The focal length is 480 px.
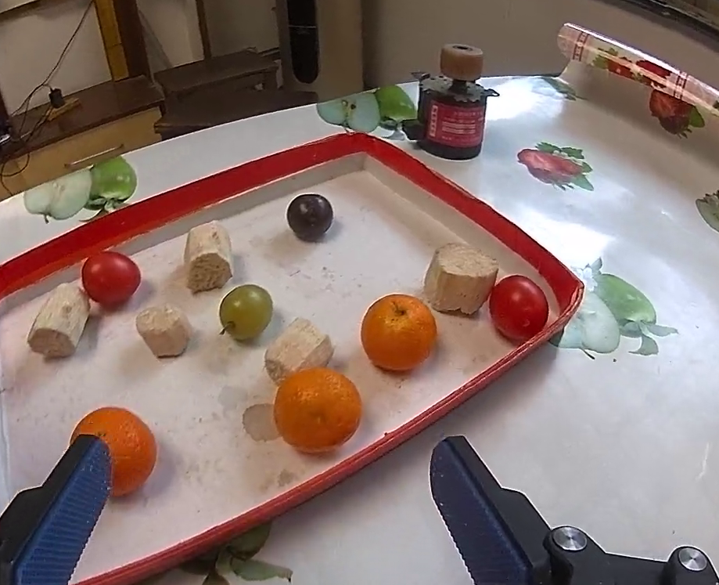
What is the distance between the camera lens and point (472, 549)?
0.303ft

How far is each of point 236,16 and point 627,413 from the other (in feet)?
7.22

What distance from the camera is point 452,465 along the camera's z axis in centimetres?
10.8

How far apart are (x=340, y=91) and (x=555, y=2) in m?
1.07

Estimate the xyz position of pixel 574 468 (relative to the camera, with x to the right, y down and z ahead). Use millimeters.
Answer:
(101, 77, 194)

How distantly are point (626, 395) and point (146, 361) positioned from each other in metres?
0.25

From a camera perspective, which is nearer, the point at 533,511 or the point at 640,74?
the point at 533,511

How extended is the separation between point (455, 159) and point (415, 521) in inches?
11.70

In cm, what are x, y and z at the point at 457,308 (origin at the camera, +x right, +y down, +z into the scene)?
(5.1, 0.8, 24.9)

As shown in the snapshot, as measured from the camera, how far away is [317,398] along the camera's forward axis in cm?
18.0

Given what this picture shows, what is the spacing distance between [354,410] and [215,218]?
18.4cm

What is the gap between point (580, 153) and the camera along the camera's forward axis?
415mm

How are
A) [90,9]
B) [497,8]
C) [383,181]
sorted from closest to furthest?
[383,181]
[497,8]
[90,9]

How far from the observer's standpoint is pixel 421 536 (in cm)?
17.2

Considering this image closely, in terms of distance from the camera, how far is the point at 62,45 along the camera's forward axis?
154.9 centimetres

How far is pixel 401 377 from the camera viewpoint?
22.6 centimetres

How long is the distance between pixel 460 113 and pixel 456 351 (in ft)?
0.69

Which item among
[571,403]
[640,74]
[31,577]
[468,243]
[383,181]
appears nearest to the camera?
[31,577]

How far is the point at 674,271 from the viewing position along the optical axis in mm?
298

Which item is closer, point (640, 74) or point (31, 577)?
point (31, 577)

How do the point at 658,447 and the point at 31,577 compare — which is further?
the point at 658,447

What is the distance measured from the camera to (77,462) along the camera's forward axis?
89mm

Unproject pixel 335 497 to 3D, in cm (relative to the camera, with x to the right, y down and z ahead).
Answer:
(-0.8, 8.2, 18.2)
